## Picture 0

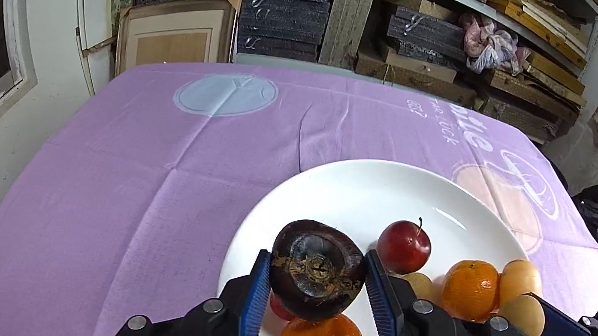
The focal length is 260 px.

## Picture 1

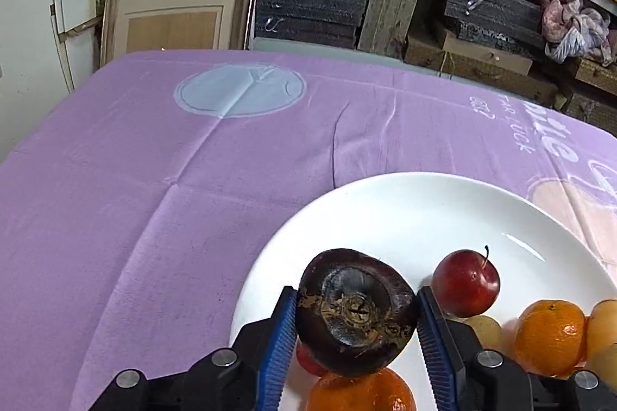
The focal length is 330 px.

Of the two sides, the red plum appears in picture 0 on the right.
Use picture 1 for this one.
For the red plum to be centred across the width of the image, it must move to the left.
